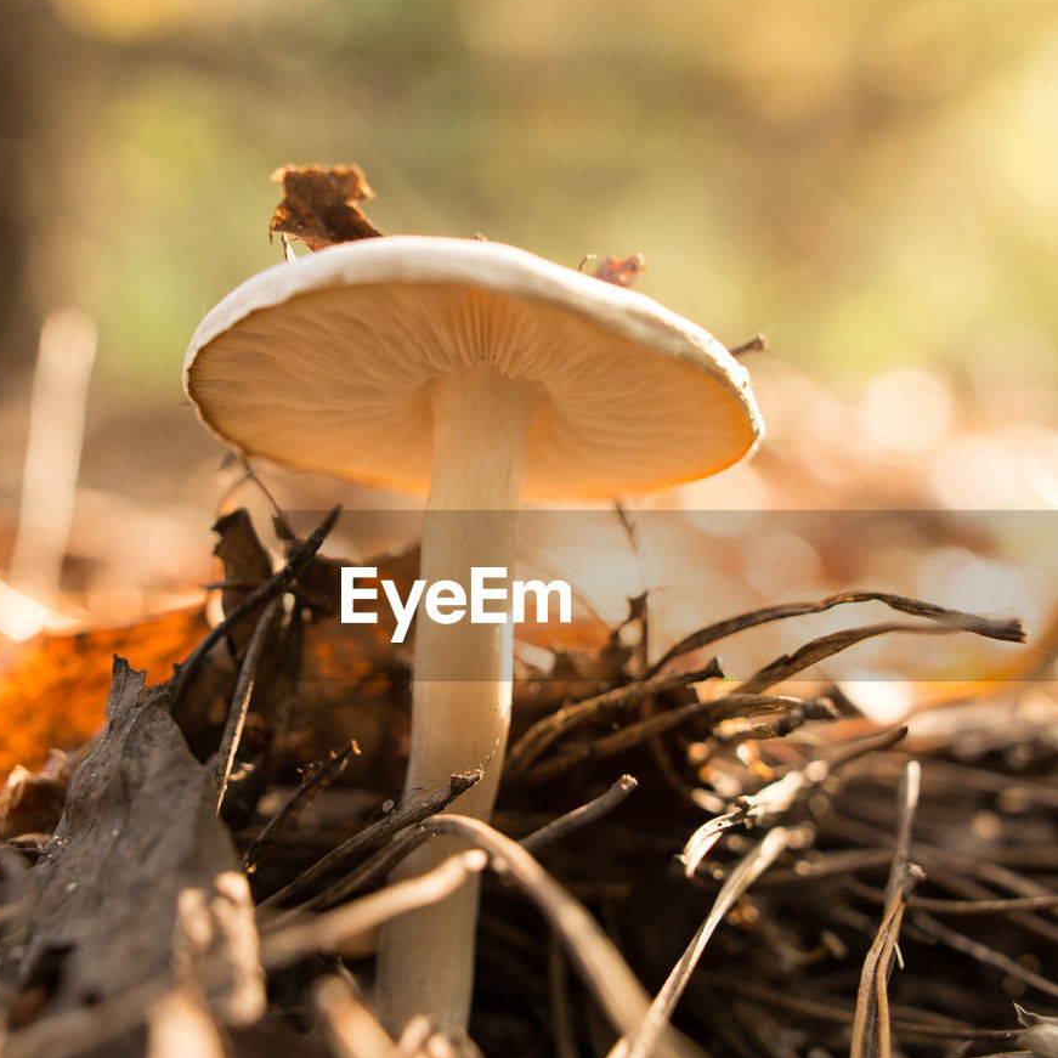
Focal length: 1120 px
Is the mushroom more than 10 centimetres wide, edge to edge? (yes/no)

no

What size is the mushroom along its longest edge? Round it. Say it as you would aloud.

eight centimetres

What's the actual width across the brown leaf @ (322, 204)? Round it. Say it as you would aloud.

one centimetre

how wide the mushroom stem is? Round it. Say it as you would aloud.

one centimetre

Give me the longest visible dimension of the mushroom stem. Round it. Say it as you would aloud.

seven centimetres

